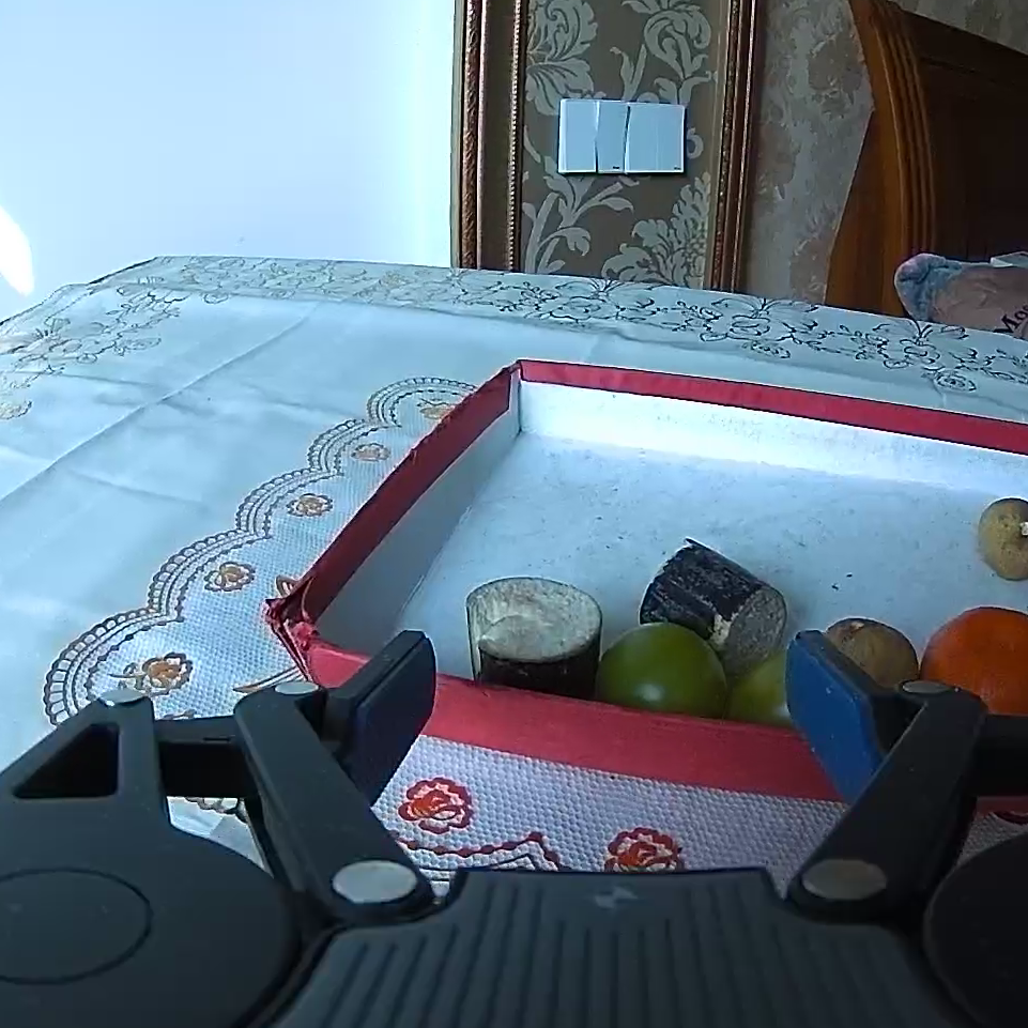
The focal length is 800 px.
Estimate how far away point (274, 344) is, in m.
0.47
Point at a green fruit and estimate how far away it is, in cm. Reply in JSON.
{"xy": [659, 666], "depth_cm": 19.0}
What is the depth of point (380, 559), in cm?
24.4
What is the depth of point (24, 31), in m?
0.59
